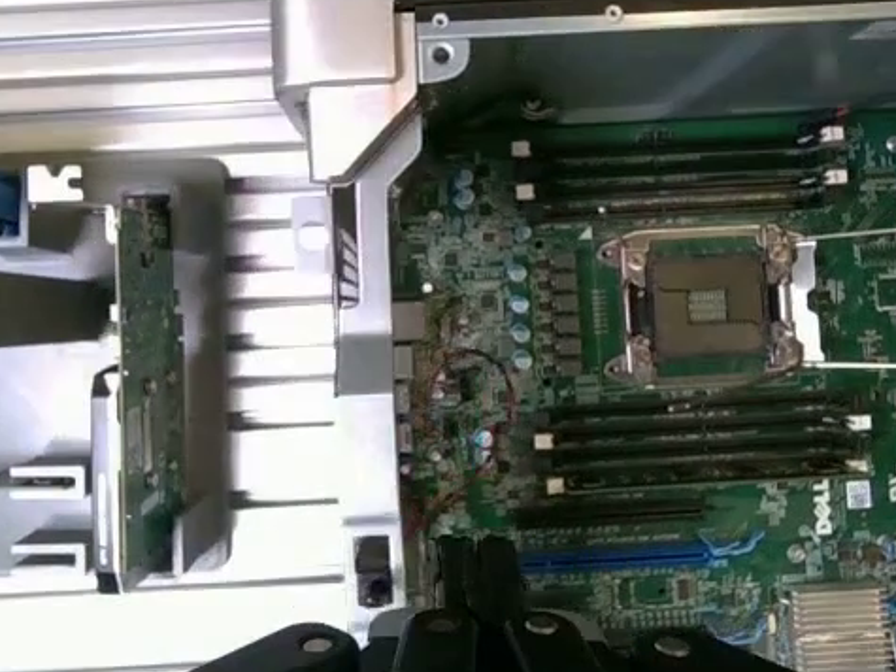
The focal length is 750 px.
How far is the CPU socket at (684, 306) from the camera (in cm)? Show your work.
Physical size: about 7.7 cm
Opposite edges: (625, 310), (787, 300)
Size in the image = sqrt((787 - 625)^2 + (310 - 300)^2) = 162 px
Depth = focal length * physical size / size in the image = 750 * 7.7 / 162 = 35.6 cm
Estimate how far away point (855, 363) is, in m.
0.34
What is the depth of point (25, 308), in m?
0.29
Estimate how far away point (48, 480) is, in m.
0.35
